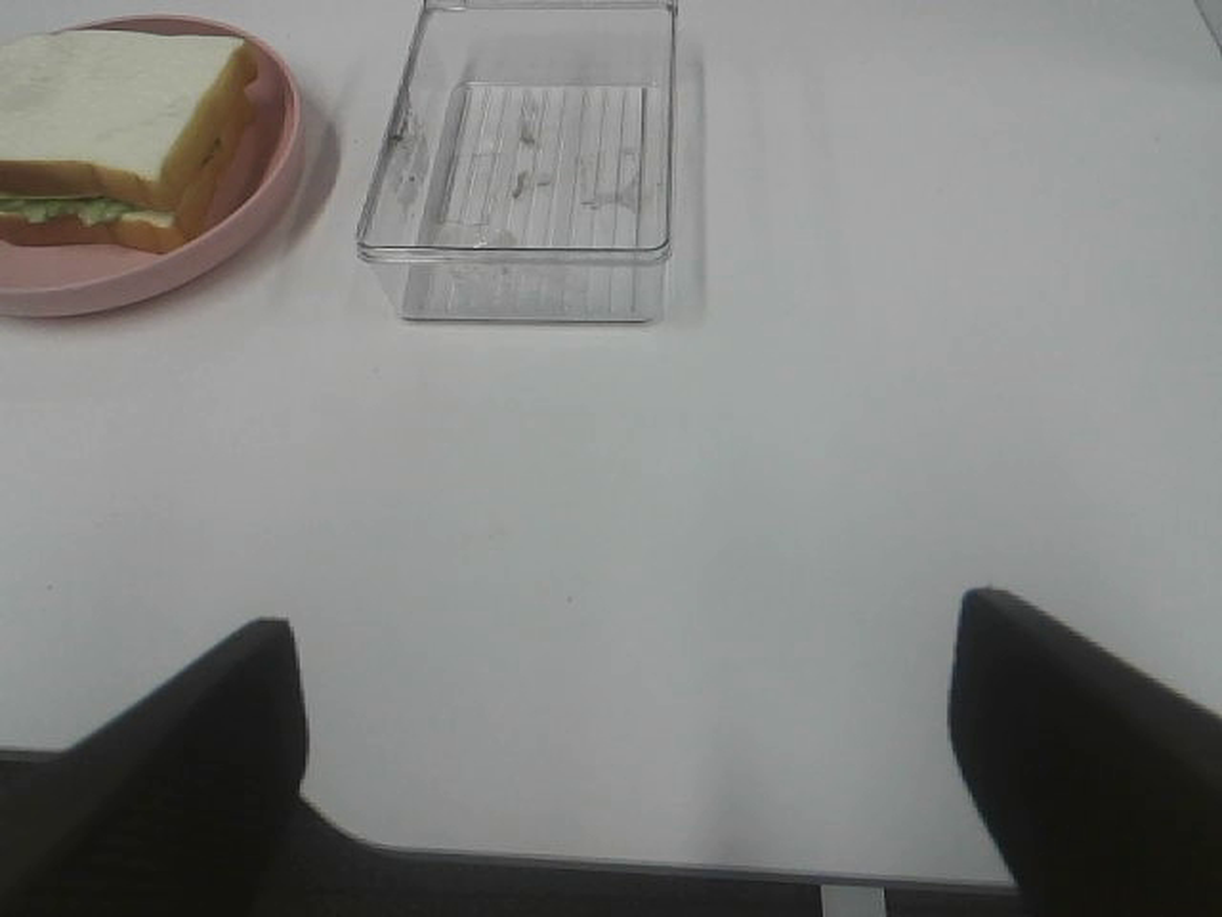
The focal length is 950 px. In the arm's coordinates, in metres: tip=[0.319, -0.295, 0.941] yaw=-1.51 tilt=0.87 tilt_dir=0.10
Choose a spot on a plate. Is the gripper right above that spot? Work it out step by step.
Plate: pixel (48, 281)
Spot straight below the gripper: (622, 842)
Error right in the picture ~ -0.265 m
Error up in the picture ~ 0.245 m
Picture right, in the arm's axes = (cos(yaw), sin(yaw)) = (cos(-1.51), sin(-1.51)) = (0.061, -0.998)
Picture up, in the arm's axes = (-sin(yaw), cos(yaw)) = (0.998, 0.061)
Move = error right * picture right + error up * picture up = -0.265 * (0.061, -0.998) + 0.245 * (0.998, 0.061) = (0.228, 0.279) m
New position = tip + move = (0.319, -0.295) + (0.228, 0.279) = (0.547, -0.016) m
Length of the move = sqrt(0.228**2 + 0.279**2) = 0.360 m
Lined up (within 0.02 m)? 0.360 >= 0.02, so no
